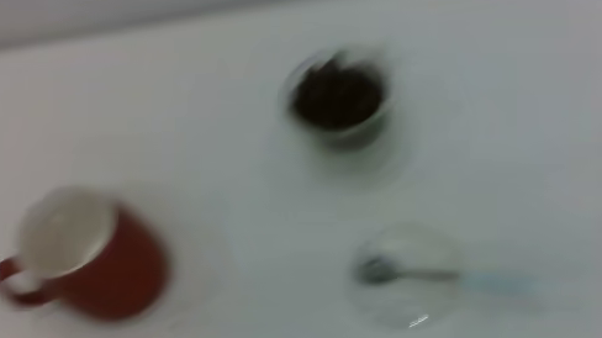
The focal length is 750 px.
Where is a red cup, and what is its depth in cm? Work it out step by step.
Location: (96, 260)
Edge pixels: (21, 225), (149, 304)
Size in the image = √((149 - 21)² + (304 - 225)²) = 150 px
Real size ≈ 10.8 cm
Depth = focal length × real size / size in the image = 750 × 10.8 / 150 = 54.0 cm
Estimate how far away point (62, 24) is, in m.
0.757
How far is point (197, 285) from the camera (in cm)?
60.6
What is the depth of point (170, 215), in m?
0.642
